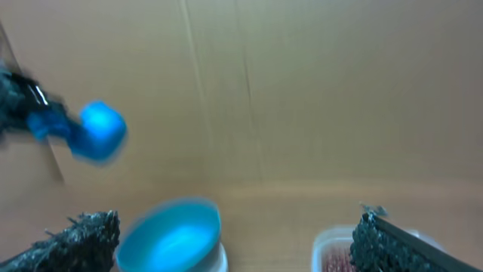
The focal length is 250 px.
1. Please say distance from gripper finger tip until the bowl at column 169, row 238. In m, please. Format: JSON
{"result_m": 0.426}
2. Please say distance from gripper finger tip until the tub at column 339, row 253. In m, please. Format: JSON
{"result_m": 0.345}
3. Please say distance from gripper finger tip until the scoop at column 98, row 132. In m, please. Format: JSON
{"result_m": 0.318}
